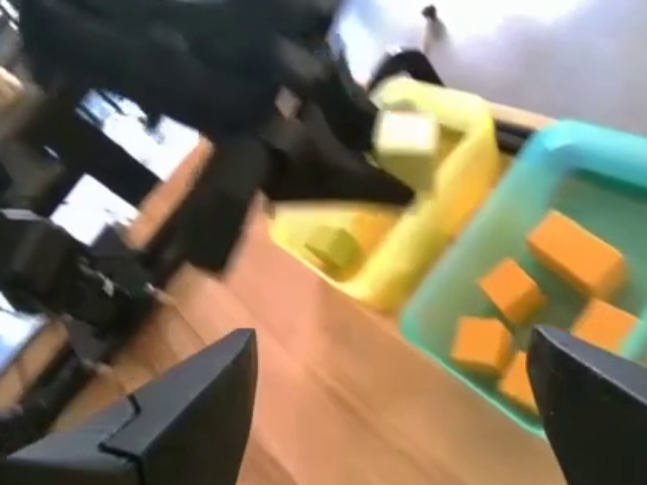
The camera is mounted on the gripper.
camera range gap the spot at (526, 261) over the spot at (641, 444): 316 millimeters.
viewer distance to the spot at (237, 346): 94 millimeters.
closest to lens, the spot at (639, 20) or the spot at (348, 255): The spot at (348, 255).
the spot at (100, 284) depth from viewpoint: 598 millimeters.
